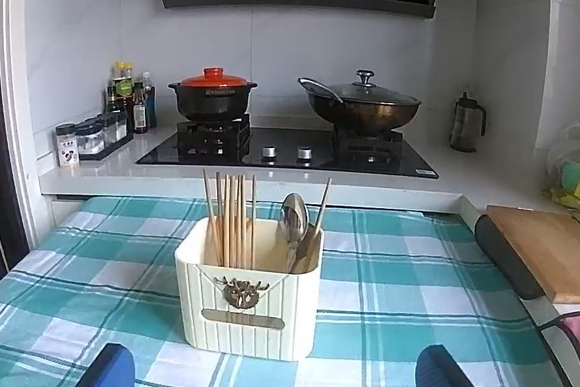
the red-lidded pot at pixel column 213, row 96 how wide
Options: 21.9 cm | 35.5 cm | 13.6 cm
21.9 cm
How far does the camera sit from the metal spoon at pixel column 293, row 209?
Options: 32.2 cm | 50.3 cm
50.3 cm
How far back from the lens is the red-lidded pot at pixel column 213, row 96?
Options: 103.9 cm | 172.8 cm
103.9 cm
